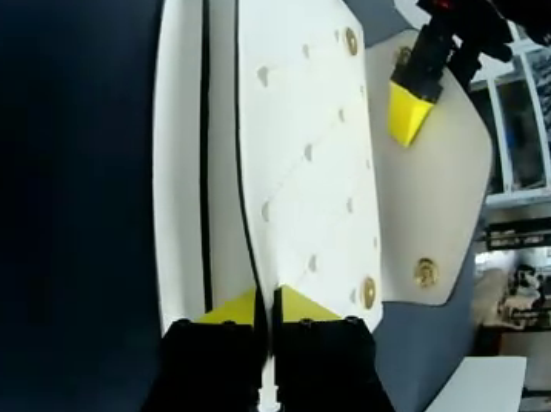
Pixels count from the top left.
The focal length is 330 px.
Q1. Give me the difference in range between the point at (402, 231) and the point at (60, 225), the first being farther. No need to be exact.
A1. The depth of the point at (402, 231) exceeds that of the point at (60, 225) by 106 millimetres.

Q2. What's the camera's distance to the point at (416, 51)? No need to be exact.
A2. From the lens, the point at (416, 51) is about 175 millimetres away.

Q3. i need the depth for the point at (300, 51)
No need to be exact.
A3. The depth of the point at (300, 51) is 132 millimetres.

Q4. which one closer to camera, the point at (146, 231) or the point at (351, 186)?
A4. Depth-wise, of the point at (146, 231) and the point at (351, 186), the nearer is the point at (146, 231).

